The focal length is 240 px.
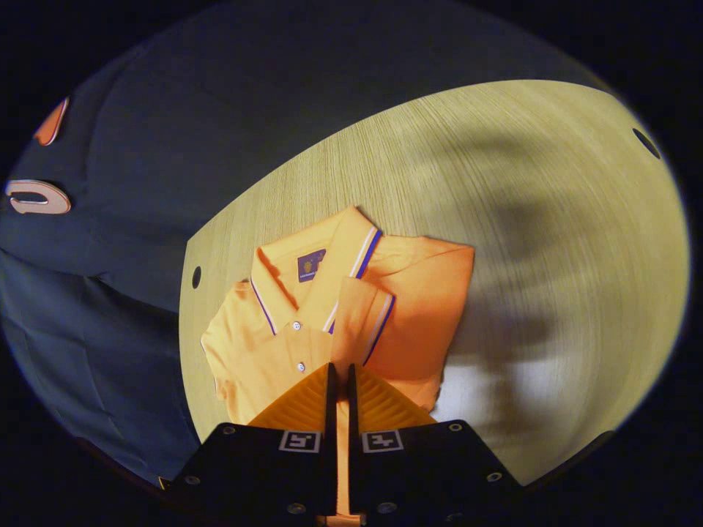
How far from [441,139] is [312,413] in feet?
0.80

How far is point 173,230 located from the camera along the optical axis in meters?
0.48

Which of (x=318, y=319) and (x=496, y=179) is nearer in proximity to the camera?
(x=496, y=179)

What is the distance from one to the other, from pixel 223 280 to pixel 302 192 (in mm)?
225

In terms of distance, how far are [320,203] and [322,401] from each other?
219mm

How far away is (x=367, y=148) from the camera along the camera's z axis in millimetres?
224

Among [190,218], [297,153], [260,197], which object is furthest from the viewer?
[190,218]

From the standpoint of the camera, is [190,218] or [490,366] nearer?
[490,366]

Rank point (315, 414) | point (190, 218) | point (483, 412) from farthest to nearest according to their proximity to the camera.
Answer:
point (190, 218)
point (483, 412)
point (315, 414)

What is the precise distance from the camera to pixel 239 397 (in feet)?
0.82

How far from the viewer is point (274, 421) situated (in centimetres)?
7.1

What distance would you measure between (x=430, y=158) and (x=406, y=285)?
12.7 centimetres

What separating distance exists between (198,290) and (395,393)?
0.49 metres

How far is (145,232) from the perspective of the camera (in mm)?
419

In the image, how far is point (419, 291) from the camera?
16.2 cm

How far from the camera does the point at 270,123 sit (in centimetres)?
22.1

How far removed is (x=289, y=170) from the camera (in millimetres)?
298

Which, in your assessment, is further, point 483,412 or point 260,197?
point 260,197

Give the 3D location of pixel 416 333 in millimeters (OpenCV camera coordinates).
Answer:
(45, 54, 151)

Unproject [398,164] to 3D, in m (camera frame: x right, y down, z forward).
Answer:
(0.045, -0.105, 0.198)

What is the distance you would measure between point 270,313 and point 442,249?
0.20 meters

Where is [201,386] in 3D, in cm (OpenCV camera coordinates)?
(-33.8, 31.9, 38.6)

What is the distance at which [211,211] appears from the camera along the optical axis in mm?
445
